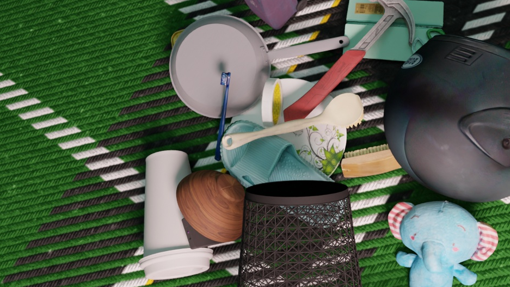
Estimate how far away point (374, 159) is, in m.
0.903
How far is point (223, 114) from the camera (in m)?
0.938
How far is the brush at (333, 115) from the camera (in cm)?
88.4
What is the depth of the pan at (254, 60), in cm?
95.8
